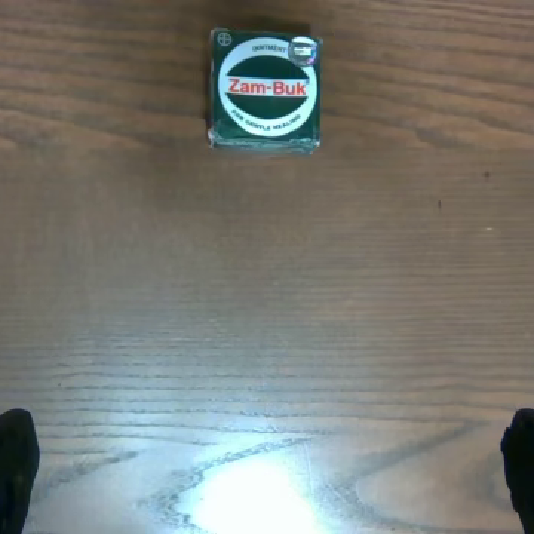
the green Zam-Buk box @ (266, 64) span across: 0.061 meters
